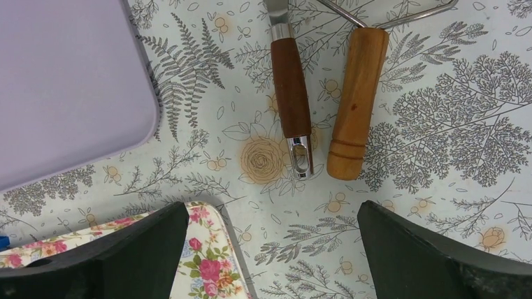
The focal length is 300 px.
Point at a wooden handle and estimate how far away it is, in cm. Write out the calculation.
Pixel: (368, 40)
Endpoints: (341, 179), (371, 28)
Size in pixels = √((371 − 341)² + (179 − 28)²) = 154 px
Real size ≈ 11.4 cm
Depth = focal length × real size / size in pixels = 300 × 11.4 / 154 = 22.2 cm
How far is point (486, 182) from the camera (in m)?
0.253
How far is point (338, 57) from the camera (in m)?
0.249
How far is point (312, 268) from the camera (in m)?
0.293
